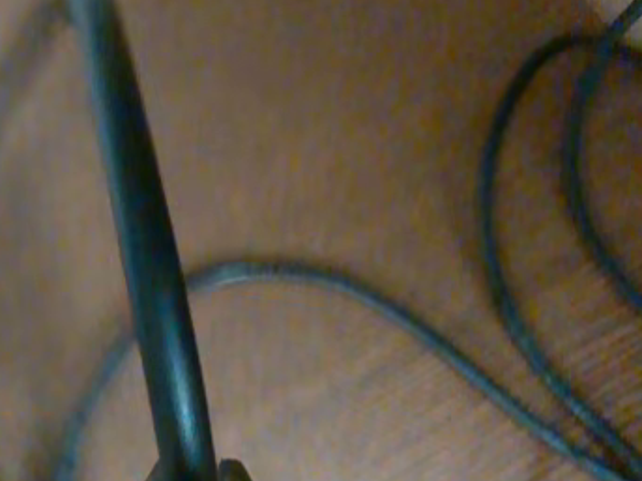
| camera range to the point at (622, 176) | 9.8 inches |
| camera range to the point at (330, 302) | 8.4 inches |
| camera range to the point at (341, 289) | 8.5 inches |
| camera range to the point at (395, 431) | 8.1 inches |
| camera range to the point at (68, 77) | 8.8 inches |
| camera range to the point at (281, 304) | 8.3 inches |
